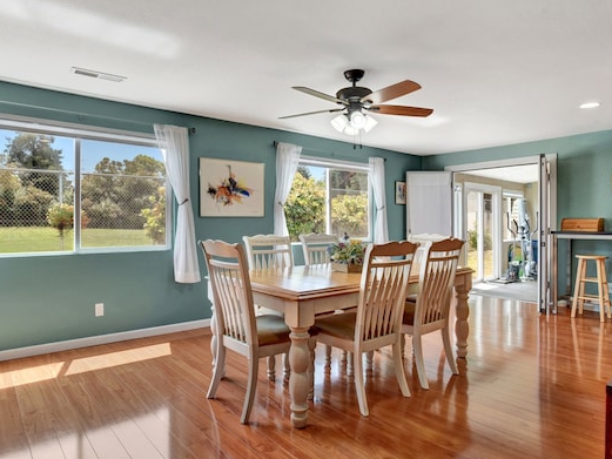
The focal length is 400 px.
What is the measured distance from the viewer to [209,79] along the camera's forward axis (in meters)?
3.30

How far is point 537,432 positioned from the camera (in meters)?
2.21

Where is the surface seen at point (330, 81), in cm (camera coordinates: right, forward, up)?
(20, 334, 123)

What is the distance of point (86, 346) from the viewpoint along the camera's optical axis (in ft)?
12.1

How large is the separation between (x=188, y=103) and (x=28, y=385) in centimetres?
276

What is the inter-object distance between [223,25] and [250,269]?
188 centimetres

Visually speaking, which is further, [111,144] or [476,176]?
[476,176]

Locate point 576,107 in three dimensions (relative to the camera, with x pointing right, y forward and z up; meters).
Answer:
(2.75, 4.18, 1.25)

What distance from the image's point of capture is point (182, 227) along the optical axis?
4203 millimetres

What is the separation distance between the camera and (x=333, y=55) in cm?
282

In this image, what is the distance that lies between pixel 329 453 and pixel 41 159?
3.43m

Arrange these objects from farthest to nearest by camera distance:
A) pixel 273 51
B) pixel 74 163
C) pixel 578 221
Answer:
pixel 578 221 → pixel 74 163 → pixel 273 51

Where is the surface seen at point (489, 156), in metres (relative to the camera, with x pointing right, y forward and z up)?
(2.85, 6.32, 1.13)

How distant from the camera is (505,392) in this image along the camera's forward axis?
2.73 meters

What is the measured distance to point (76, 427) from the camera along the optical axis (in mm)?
2224

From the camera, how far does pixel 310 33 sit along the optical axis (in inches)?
98.7

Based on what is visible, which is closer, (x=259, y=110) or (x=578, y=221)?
(x=259, y=110)

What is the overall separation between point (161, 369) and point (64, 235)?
1624 millimetres

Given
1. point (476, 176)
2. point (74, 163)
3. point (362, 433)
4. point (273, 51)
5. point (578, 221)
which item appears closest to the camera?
point (362, 433)

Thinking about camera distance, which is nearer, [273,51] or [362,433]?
[362,433]

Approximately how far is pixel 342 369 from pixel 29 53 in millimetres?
3247

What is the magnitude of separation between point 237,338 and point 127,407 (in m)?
0.82

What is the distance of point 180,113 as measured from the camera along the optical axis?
14.1 feet
